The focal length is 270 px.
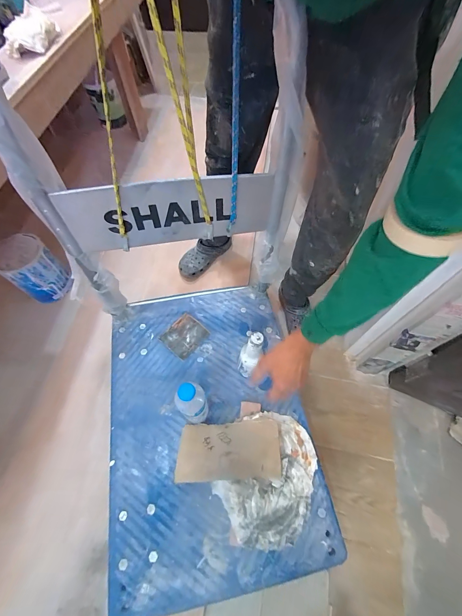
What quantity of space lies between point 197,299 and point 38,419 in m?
0.629

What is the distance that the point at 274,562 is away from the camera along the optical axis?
55.1cm

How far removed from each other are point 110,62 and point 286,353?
5.306 feet

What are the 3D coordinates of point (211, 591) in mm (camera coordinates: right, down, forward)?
(-38, 556, 530)

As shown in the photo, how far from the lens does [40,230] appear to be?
0.905 metres

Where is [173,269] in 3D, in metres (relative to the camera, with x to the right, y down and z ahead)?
(-0.230, -0.154, 1.078)

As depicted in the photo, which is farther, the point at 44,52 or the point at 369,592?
the point at 44,52

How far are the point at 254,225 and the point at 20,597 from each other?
3.356 ft

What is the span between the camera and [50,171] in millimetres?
435

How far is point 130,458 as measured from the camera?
2.052 ft

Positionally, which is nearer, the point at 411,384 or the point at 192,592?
the point at 192,592

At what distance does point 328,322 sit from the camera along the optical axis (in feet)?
1.382

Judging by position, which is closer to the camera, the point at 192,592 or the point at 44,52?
the point at 192,592

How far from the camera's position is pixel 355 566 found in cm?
66.4

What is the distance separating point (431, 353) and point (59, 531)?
1.072 meters

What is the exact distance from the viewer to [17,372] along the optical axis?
1167mm

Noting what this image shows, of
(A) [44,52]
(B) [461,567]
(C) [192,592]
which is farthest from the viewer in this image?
(A) [44,52]

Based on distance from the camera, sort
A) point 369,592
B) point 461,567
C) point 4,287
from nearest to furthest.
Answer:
1. point 369,592
2. point 461,567
3. point 4,287

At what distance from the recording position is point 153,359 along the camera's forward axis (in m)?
0.750

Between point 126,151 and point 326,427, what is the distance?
172.4 centimetres

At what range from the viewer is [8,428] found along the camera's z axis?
0.826m

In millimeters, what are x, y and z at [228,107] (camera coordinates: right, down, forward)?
(-5, -424, 570)

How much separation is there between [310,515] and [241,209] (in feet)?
2.218
